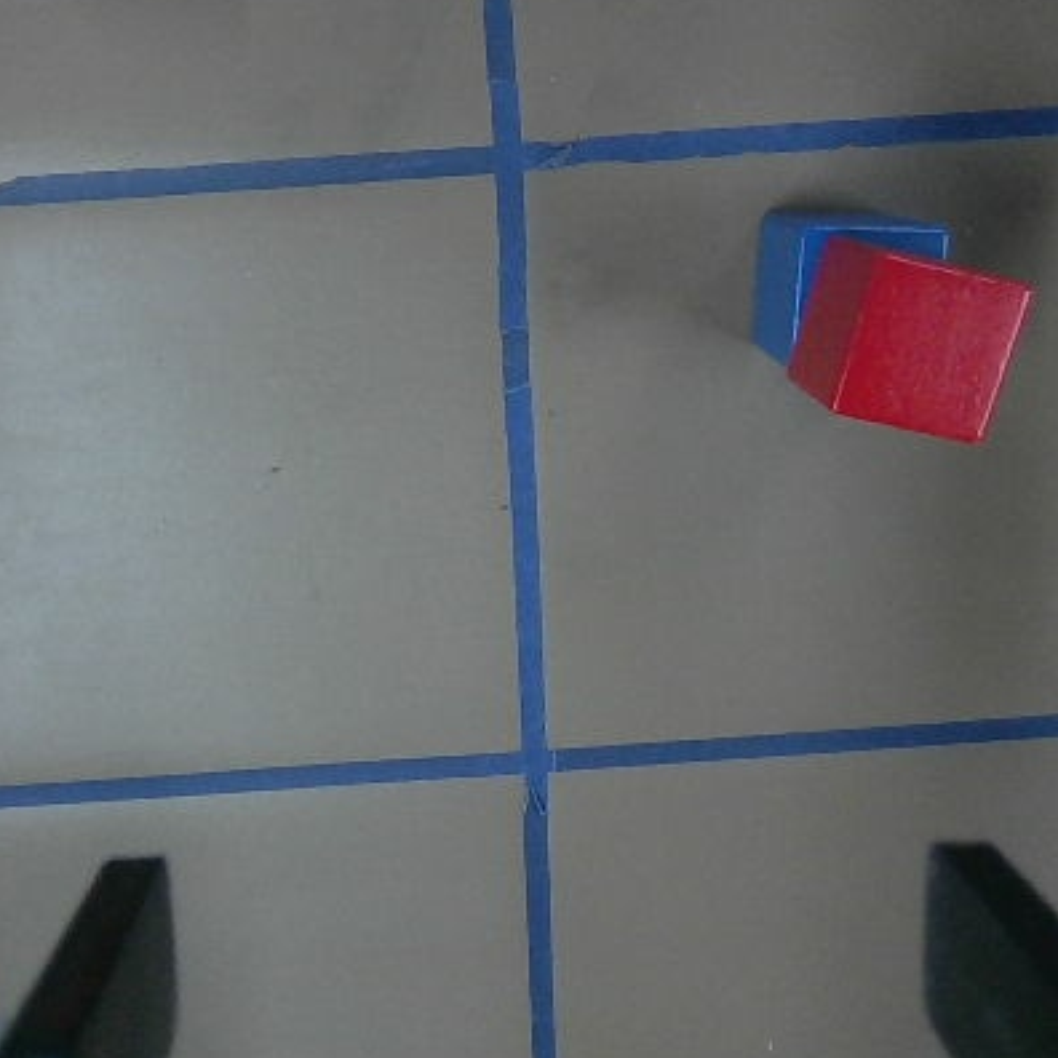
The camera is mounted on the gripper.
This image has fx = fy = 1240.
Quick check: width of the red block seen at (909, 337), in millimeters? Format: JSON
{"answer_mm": 61}
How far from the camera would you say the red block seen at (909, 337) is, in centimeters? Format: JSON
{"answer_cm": 36.4}
